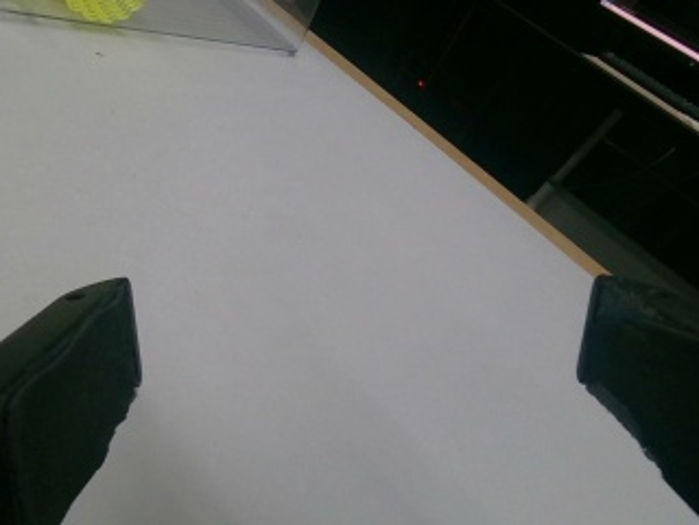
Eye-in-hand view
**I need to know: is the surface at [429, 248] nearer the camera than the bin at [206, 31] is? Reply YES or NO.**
YES

